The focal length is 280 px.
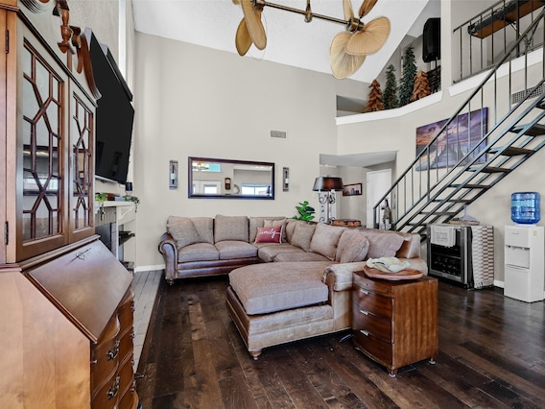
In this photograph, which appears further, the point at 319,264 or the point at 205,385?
the point at 319,264

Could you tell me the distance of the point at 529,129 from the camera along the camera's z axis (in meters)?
3.13

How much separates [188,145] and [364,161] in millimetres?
4214

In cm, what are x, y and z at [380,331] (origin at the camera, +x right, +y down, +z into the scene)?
(79, 92, 198)

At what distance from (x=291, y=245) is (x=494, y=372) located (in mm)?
3138

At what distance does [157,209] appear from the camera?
524cm

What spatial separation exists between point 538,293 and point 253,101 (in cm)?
551

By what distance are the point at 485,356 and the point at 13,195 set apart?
9.72 feet

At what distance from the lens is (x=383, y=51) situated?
6205mm

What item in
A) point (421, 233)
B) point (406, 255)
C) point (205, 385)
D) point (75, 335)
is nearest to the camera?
point (75, 335)

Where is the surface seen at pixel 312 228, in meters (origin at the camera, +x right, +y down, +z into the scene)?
(0.63, 0.37, 4.33)

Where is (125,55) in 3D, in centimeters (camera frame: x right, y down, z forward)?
(-215, -219, 417)

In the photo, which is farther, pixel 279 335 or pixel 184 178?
pixel 184 178

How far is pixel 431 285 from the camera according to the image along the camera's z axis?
2.03m

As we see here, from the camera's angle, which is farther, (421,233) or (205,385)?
(421,233)

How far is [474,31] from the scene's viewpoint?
15.8 ft

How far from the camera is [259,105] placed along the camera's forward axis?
5.87 m

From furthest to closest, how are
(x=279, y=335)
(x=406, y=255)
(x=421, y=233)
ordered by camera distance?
(x=421, y=233), (x=406, y=255), (x=279, y=335)

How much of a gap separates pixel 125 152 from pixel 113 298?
2.53m

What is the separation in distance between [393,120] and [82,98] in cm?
573

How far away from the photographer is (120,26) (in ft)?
13.4

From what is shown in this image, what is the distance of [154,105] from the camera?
205 inches

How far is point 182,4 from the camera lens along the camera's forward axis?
4.87 metres
